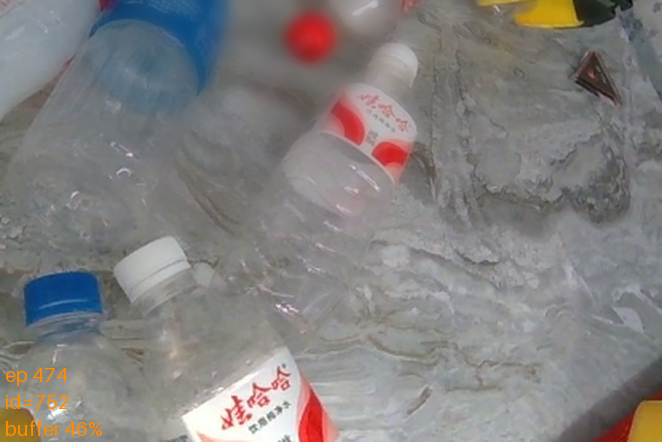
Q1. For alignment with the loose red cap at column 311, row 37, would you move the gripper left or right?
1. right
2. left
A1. 2.

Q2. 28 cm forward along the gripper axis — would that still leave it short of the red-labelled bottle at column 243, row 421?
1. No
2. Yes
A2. 1.

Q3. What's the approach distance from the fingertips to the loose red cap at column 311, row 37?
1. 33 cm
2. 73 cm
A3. 1.

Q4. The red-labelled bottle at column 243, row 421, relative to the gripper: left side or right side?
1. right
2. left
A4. 2.

